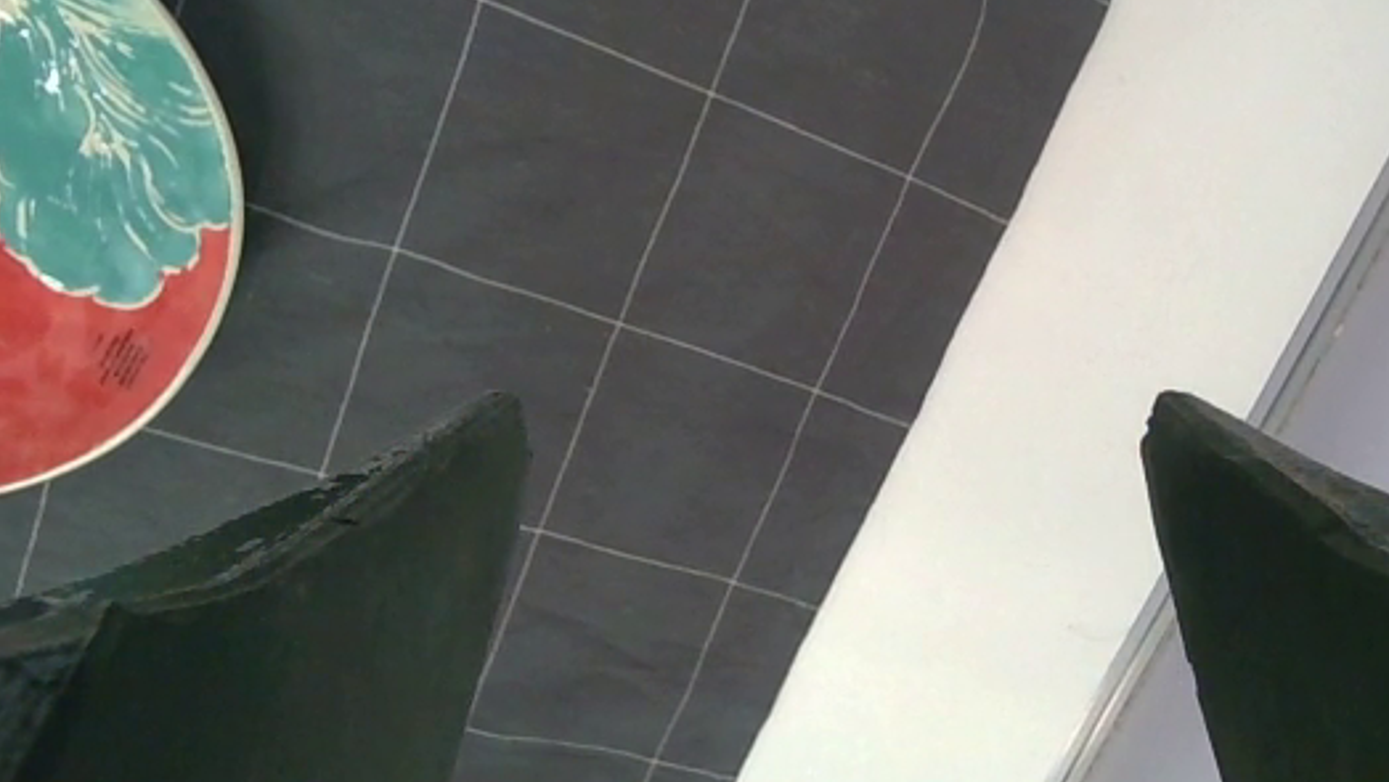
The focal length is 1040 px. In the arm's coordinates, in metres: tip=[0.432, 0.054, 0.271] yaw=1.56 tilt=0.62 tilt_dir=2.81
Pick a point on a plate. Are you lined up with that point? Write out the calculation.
Plate: at (115, 184)
Going straight down, the gripper lands at: (683, 128)
Gap right in the image ≈ -0.190 m
Gap up in the image ≈ -0.009 m
Image right, in the arm's axes = (cos(yaw), sin(yaw)) = (cos(1.56), sin(1.56)) = (0.011, 1.000)
Image up, in the arm's axes = (-sin(yaw), cos(yaw)) = (-1.000, 0.011)
Move = gap right × image right + gap up × image up = -0.190 × (0.011, 1.000) + (-0.009) × (-1.000, 0.011) = (0.007, -0.190) m
New position = tip + move = (0.432, 0.054) + (0.007, -0.190) = (0.439, -0.136) m
Distance to move = √(0.007² + (-0.190)²) = 0.190 m
Lined up (within 0.02 m)? 0.190 ≥ 0.02, so no
